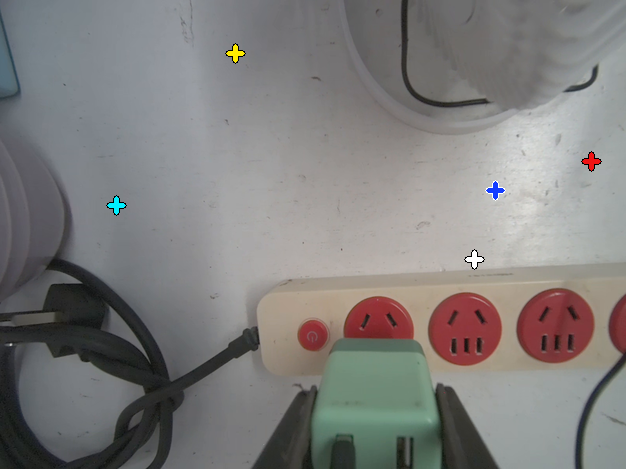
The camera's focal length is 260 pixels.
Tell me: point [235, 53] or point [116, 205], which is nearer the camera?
point [235, 53]
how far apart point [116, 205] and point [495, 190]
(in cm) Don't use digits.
twenty-four centimetres
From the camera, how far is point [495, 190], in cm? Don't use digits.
fourteen centimetres
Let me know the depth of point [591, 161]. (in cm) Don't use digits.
thirteen centimetres
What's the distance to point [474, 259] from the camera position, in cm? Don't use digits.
fifteen centimetres
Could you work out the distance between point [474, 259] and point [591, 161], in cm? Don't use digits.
eight centimetres
